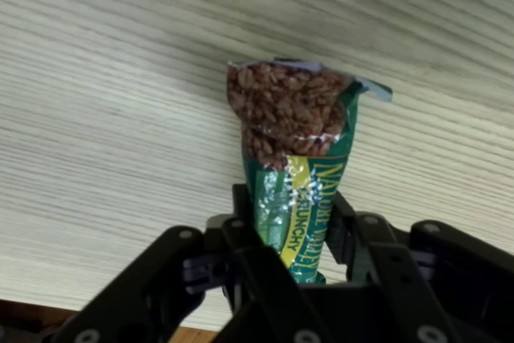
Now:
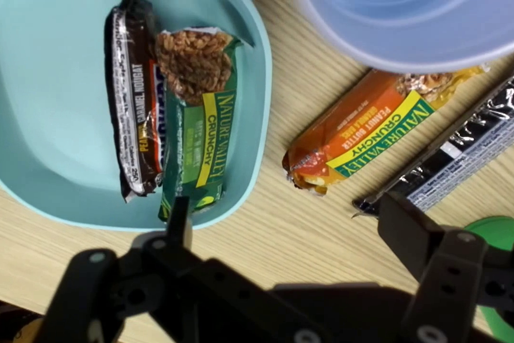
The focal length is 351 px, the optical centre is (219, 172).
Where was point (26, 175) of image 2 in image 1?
out of view
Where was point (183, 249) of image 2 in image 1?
on the gripper
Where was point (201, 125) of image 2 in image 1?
moved
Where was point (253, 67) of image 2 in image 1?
out of view
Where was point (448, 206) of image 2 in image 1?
out of view
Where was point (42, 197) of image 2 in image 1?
out of view
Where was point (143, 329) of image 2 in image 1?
[72, 267]
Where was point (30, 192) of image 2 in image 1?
out of view
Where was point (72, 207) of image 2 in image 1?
out of view
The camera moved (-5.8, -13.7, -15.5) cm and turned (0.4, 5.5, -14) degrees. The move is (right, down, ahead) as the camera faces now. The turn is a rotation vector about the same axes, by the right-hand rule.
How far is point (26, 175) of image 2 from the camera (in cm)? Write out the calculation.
Same point in image 1: out of view, so can't triangulate
Depth by eye: about 25.6 cm
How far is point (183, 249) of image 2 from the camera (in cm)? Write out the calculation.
Same point in image 1: it moves with the camera, so can't triangulate
Depth by eye: about 11.4 cm
